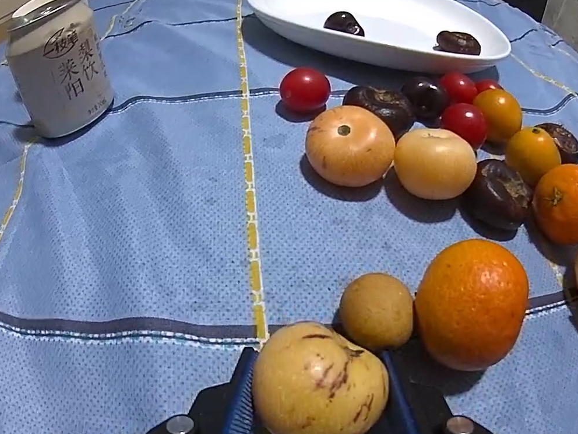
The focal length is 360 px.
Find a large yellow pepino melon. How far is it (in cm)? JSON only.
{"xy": [319, 388], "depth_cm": 8.8}
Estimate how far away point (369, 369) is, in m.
0.10
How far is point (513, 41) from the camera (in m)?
0.36
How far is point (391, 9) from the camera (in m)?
0.33
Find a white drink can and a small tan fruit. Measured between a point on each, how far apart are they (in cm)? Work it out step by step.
White drink can: pixel (59, 70), depth: about 14.7 cm
Small tan fruit: pixel (377, 311), depth: about 11.9 cm
Offset across the image: about 21.8 cm
Depth offset = 14.7 - 11.9 = 2.8 cm
Distance = sqrt(offset across the image^2 + depth offset^2) = sqrt(21.8^2 + 2.8^2) = 22.0 cm
